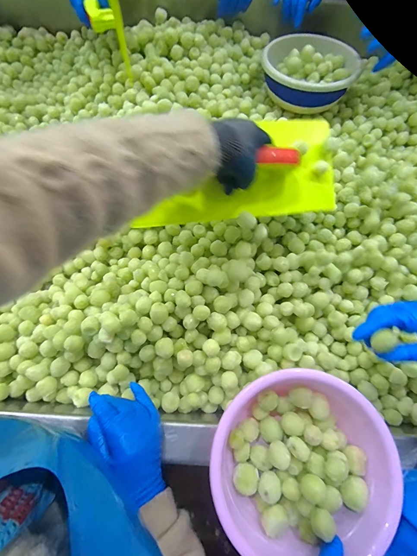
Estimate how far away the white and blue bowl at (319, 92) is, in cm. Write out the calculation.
Opposite edges: (262, 66), (362, 66)
True span ≈ 26.5 cm
Span in the image = 362 - 262 = 100 px
Focal length ≈ 280 px
Distance = focal length * true span / span in the image = 280 * 26.5 / 100 = 74.2 cm
